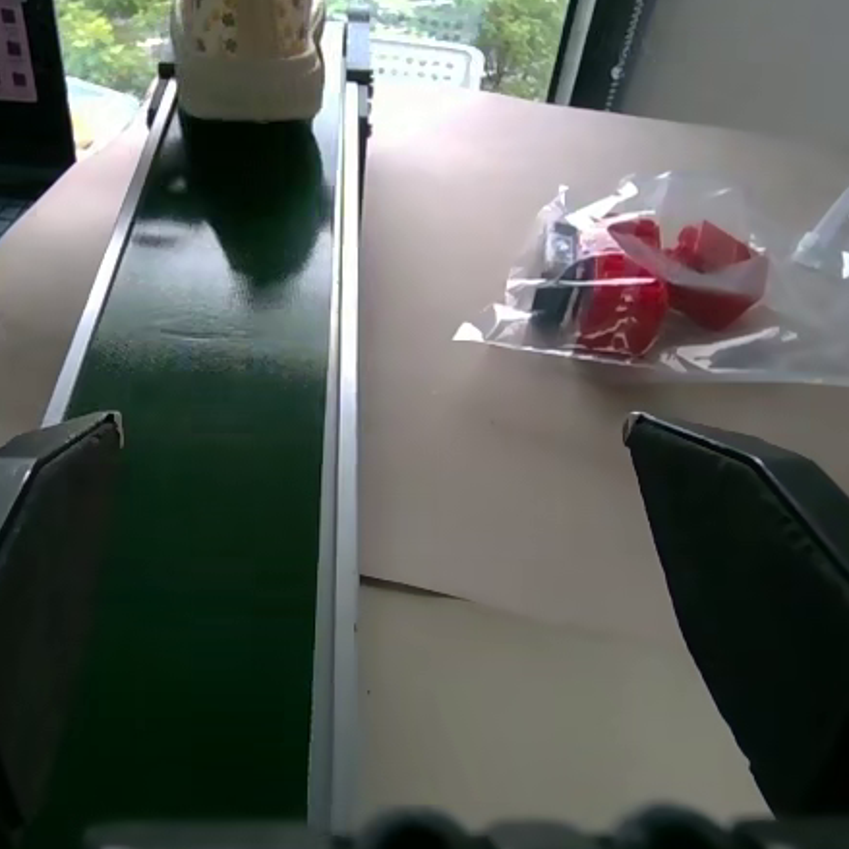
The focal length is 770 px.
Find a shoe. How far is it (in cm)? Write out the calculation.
Location: (248, 4)
Endpoints: (171, 29), (322, 29)
Apparent size = 322 - 171 = 151 px
Physical size: about 7.1 cm
Depth = focal length * physical size / apparent size = 770 * 7.1 / 151 = 36.2 cm
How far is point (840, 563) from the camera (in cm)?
6.5
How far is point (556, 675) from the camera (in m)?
0.239
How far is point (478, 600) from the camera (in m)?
0.258
